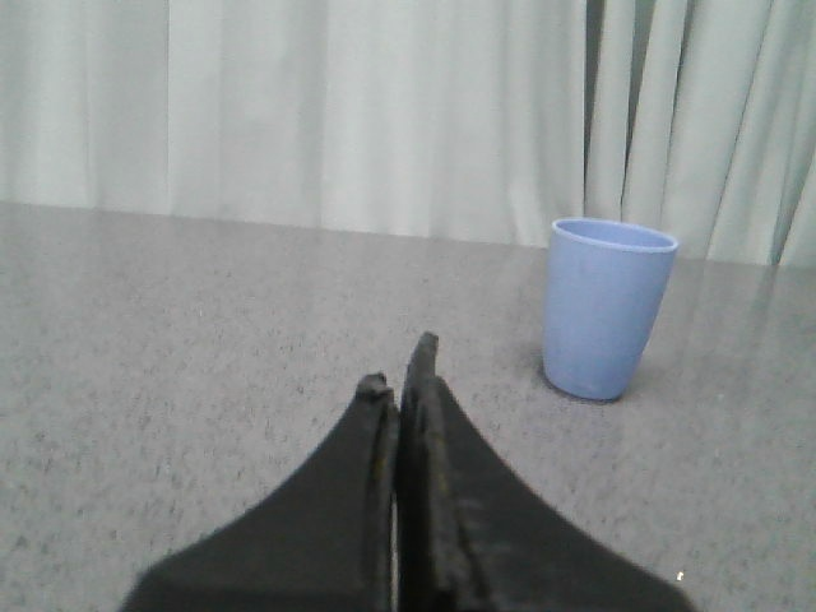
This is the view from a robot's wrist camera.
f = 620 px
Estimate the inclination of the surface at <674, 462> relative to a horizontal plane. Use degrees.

0

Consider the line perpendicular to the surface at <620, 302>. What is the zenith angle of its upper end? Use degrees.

84

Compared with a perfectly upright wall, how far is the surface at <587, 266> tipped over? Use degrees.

4

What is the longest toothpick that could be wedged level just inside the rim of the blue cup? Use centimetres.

7

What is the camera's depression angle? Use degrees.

20

